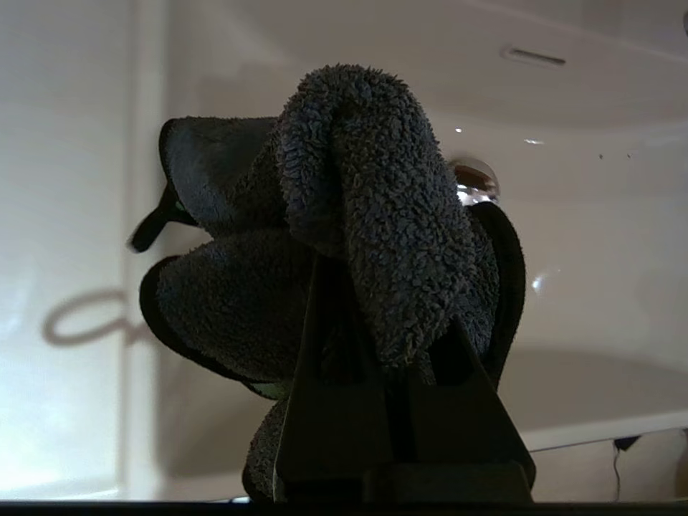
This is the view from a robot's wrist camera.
In this picture, how far from the camera is the spot at (679, 373)?

490 mm

Under 500 mm from the camera, the spot at (57, 222)?

yes

Identify the one closer to the camera: the spot at (623, 243) or the spot at (82, 493).

the spot at (82, 493)

Depth comparison between the spot at (595, 214) and the spot at (40, 22): which is farther?

the spot at (595, 214)

